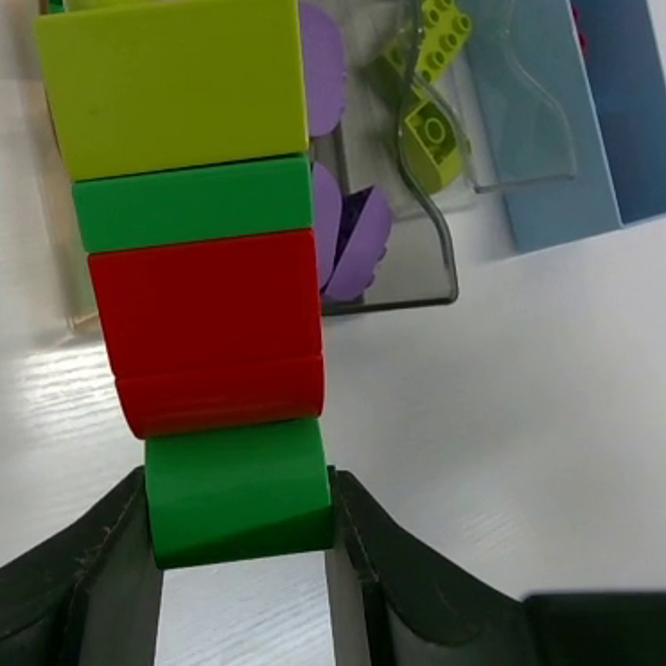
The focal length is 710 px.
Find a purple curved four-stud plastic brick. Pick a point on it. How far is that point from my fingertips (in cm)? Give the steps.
Where the fingertips would meet: at (245, 483), depth ~ 14.9 cm
Purple curved four-stud plastic brick: at (325, 52), depth ~ 32.6 cm
Ahead = object depth - fingertip depth = 32.6 - 14.9 = 17.7 cm
Right of the fingertips ~ 2.9 cm
Down from the fingertips ~ -17.8 cm
Distance = sqrt(ahead**2 + right**2 + down**2) = sqrt(17.7**2 + 2.9**2 + (-17.8)**2) = 25.3 cm
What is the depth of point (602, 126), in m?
0.433
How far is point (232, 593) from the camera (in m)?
0.329
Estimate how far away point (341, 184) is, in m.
0.367
